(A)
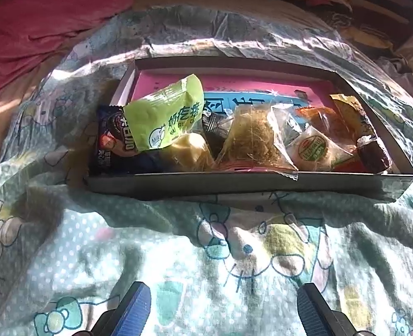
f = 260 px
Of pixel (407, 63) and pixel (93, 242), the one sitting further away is pixel (407, 63).
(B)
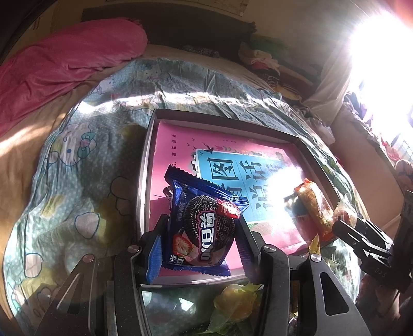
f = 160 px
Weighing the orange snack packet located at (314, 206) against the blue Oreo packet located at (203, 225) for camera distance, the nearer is the blue Oreo packet.
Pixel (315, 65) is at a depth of 1.198 meters.
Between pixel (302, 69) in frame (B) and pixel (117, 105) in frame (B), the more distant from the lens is pixel (302, 69) in frame (B).
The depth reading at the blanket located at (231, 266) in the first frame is 0.163 meters.
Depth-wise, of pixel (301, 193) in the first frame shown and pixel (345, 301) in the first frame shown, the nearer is pixel (345, 301) in the first frame shown.
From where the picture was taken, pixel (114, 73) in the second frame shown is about 0.316 meters away.
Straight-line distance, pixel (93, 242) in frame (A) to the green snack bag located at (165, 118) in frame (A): 0.096 meters.
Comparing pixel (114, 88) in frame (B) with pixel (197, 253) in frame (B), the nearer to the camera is pixel (197, 253) in frame (B).
